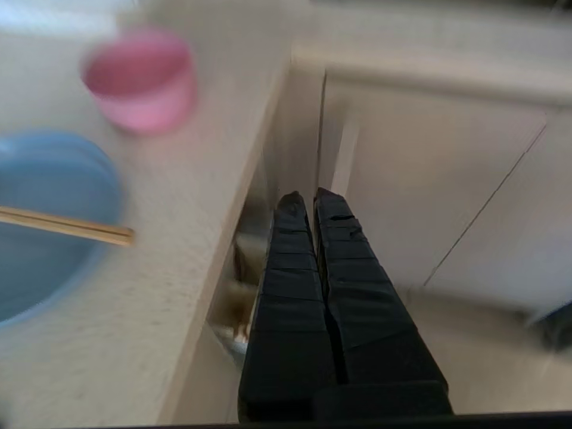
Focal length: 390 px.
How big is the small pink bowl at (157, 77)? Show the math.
Real span ~ 10.7 cm
Opposite edges: (99, 106), (192, 61)
Span in the image = sqrt((192 - 99)**2 + (106 - 61)**2) = 103 px
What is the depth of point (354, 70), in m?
0.517
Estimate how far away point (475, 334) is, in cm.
105.8
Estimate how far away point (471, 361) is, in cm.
102.5
